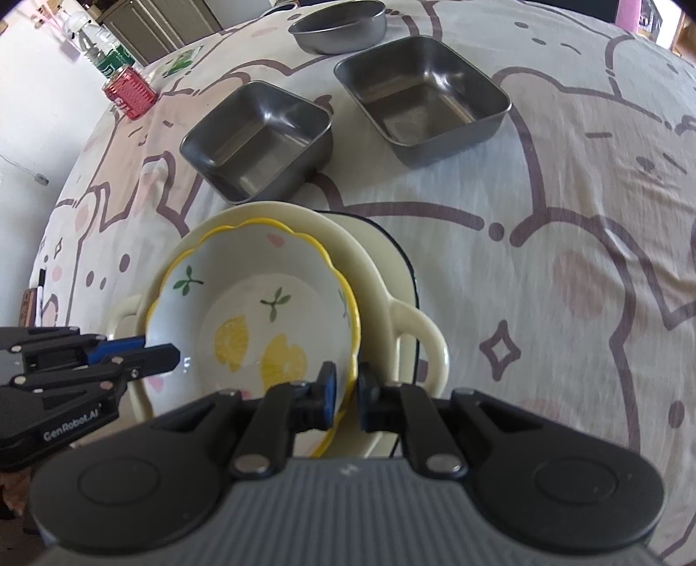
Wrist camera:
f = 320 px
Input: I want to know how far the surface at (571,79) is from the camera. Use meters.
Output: In this image, the depth of the surface at (571,79) is roughly 0.228m.
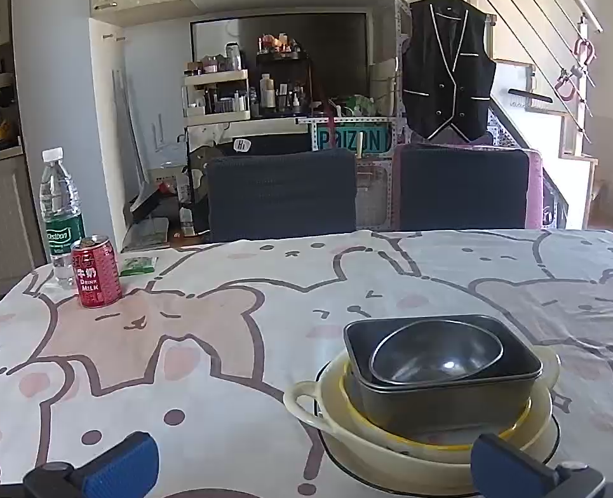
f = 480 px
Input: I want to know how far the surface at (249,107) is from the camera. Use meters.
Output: In this image, the depth of the surface at (249,107) is roughly 2.349m.
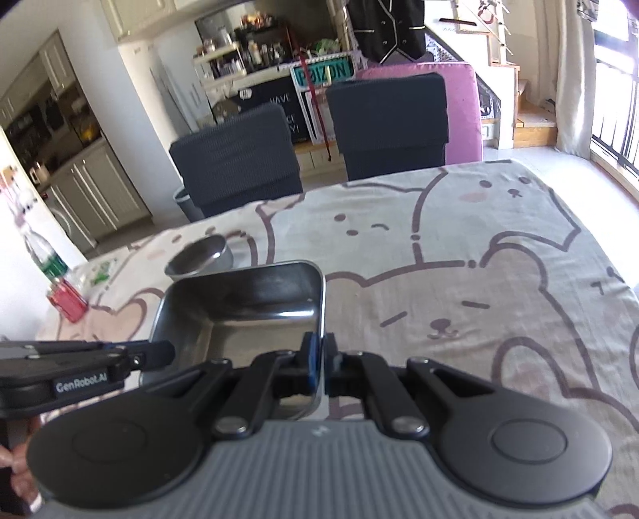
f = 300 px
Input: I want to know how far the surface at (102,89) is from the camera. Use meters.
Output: In this image, the depth of the surface at (102,89) is roughly 1.387m.
